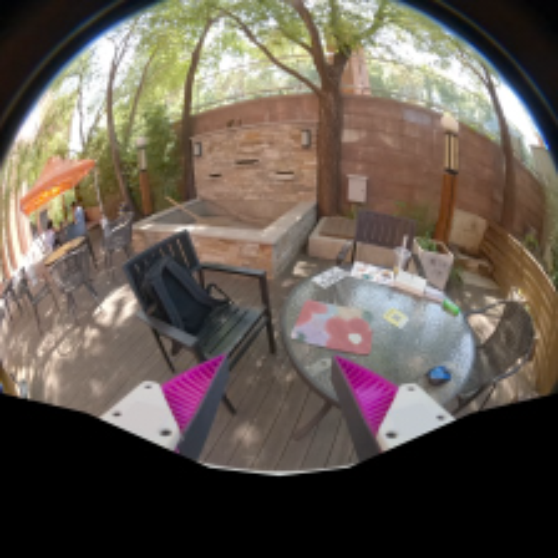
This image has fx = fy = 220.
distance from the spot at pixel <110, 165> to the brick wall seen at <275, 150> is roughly four hundred twenty-six centimetres
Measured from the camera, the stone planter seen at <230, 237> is two hundred nineteen centimetres away.
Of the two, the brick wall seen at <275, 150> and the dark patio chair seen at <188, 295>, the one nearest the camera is the dark patio chair.
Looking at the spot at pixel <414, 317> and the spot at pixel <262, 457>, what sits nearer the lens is the spot at pixel <414, 317>.
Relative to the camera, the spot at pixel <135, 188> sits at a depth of three hundred eighty-seven centimetres.
